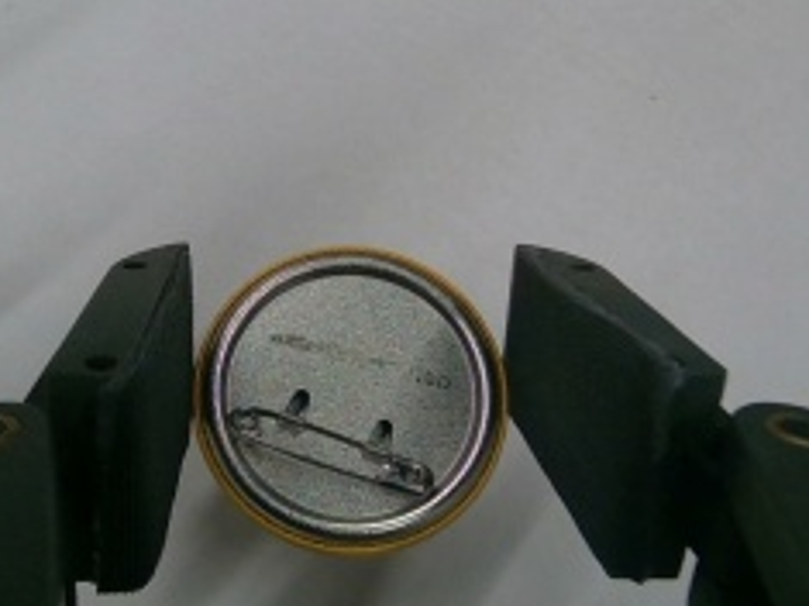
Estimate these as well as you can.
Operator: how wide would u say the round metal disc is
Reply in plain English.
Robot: The physical width of the round metal disc comes out to 41 mm.
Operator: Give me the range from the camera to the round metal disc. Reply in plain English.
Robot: The z-distance from the camera to the round metal disc is 104 mm.
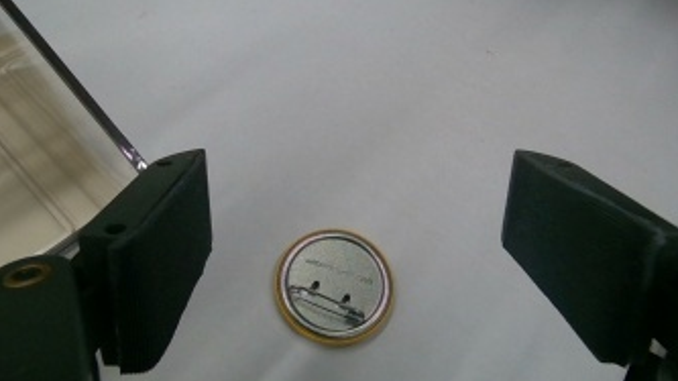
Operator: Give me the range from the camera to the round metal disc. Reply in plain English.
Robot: The z-distance from the camera to the round metal disc is 166 mm.
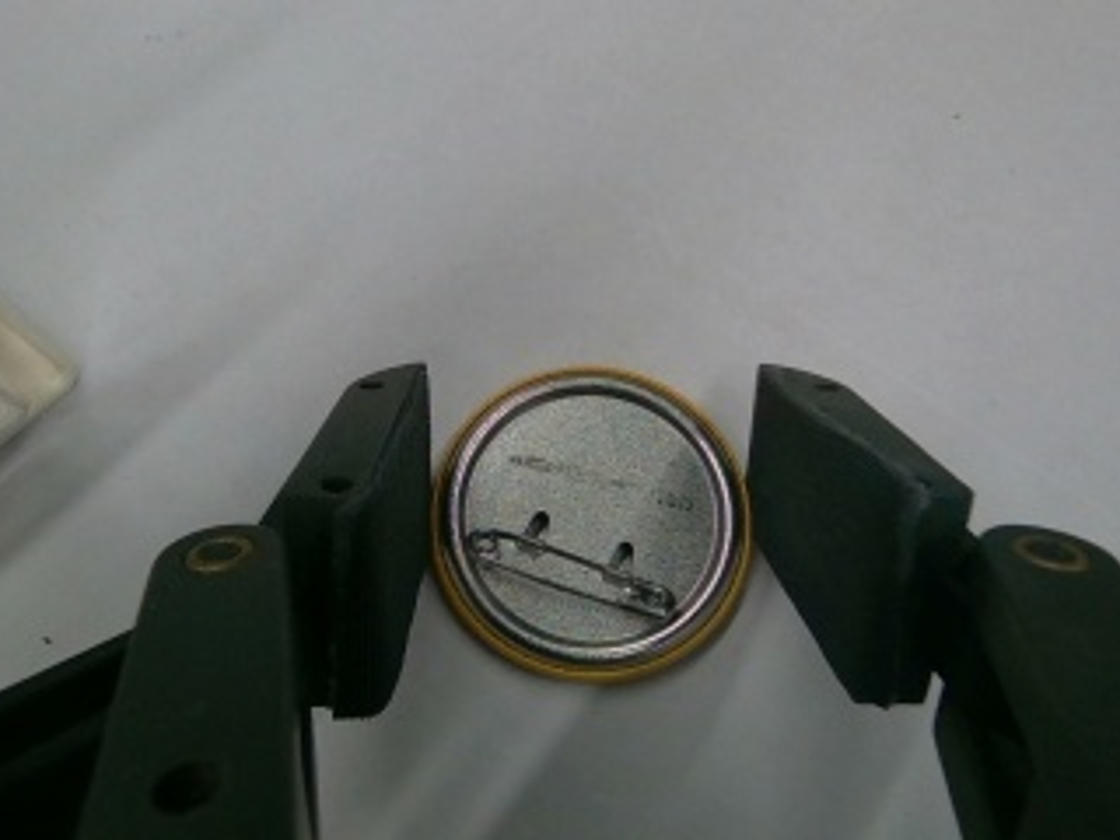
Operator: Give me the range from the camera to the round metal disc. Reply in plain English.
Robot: The z-distance from the camera to the round metal disc is 108 mm.
